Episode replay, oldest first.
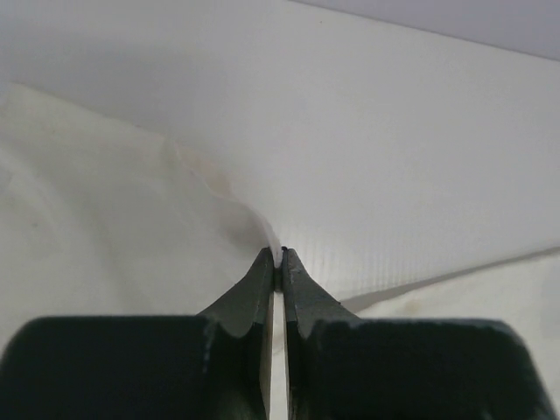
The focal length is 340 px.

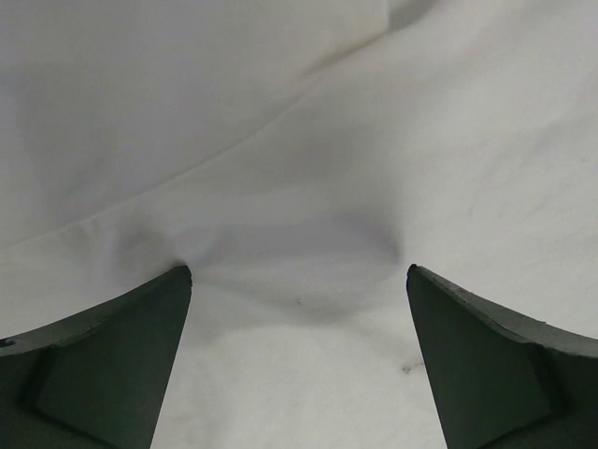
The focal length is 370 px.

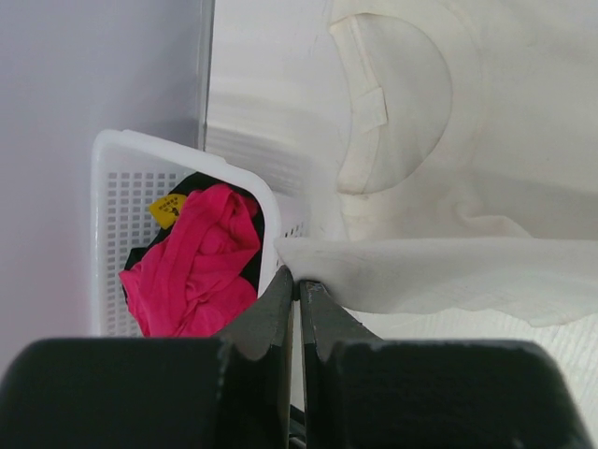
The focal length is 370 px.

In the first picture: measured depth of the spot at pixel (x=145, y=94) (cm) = 18.5
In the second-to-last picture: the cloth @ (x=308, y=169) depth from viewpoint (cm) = 13.9
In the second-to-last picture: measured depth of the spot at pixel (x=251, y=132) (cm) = 13.1
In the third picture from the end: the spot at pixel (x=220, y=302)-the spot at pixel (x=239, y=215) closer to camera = spot at pixel (x=220, y=302)
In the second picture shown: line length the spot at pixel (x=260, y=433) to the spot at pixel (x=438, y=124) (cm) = 18.1
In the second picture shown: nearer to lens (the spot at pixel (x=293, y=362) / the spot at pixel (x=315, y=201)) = spot at pixel (x=315, y=201)
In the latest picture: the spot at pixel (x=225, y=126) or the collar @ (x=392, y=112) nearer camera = collar @ (x=392, y=112)
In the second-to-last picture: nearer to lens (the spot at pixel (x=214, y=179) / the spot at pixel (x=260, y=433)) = spot at pixel (x=214, y=179)
